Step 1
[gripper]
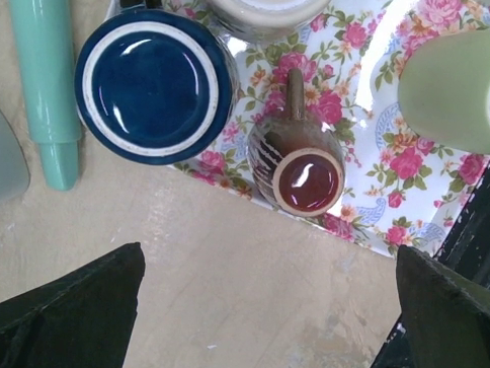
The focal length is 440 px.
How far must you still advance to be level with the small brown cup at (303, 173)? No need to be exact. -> Something like 9 cm.
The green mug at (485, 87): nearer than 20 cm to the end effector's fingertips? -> yes
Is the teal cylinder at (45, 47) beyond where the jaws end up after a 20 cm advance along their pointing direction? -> no
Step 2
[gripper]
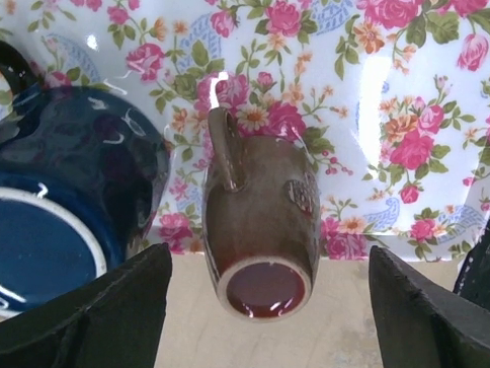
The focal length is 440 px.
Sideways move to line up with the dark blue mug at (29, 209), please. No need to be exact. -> Approximately 9 cm left.
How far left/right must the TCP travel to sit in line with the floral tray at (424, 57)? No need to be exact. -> Something like 8 cm right.
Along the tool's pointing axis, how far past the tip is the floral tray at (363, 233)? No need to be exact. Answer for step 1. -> 12 cm ahead.
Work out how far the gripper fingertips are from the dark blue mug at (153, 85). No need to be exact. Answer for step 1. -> My estimate: 13 cm.
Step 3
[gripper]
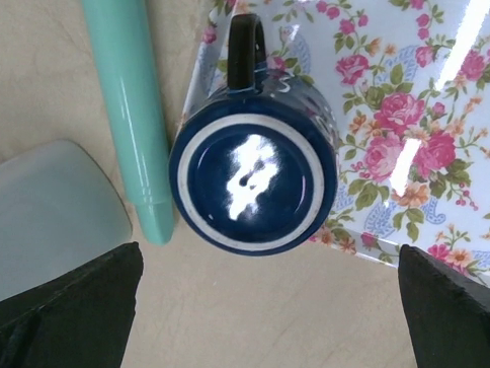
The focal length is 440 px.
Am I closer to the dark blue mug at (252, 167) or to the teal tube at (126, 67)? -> The closer one is the dark blue mug.
